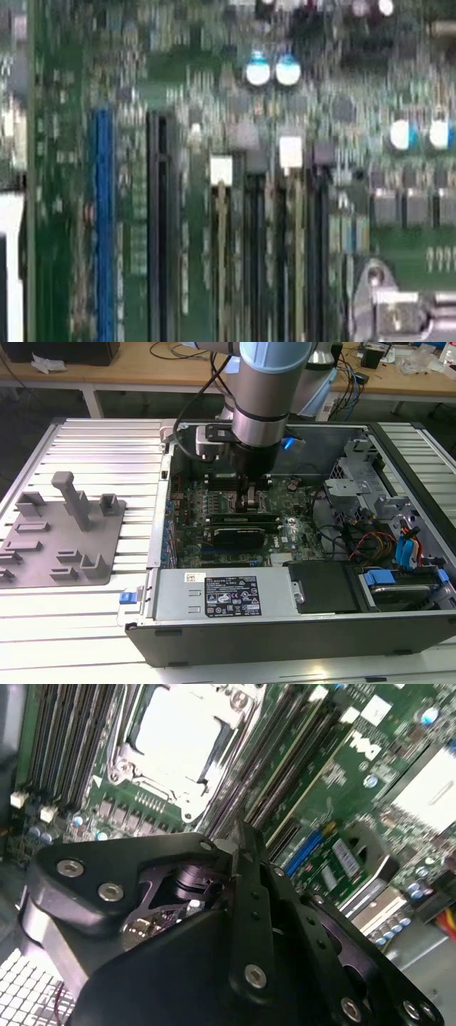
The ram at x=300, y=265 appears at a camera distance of 0.21 m.
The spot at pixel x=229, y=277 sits 0.21 m from the camera.
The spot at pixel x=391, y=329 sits 0.20 m from the camera.
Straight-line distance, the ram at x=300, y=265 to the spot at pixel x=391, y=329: 0.04 m.
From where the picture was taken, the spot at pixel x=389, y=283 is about 0.21 m away.
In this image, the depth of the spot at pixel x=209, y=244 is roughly 0.21 m.
